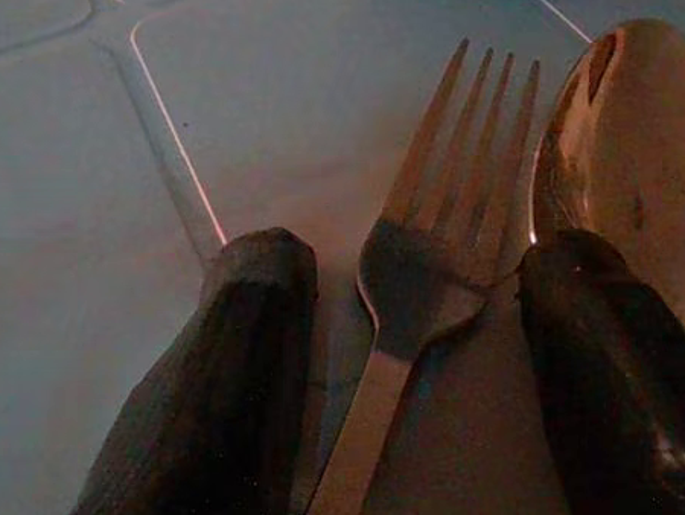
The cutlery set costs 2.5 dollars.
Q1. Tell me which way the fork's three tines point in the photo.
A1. It has four tines, pointing up.

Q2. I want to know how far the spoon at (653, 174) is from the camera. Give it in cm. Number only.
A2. 11.0

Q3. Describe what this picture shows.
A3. A fork and a shiny spoon lie on a pale surface with grooved lines, with two dark gripper fingers reaching in from the bottom in dim light.

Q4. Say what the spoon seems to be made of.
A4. Shiny metal

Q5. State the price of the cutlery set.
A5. The cutlery set costs 2.5 dollars.

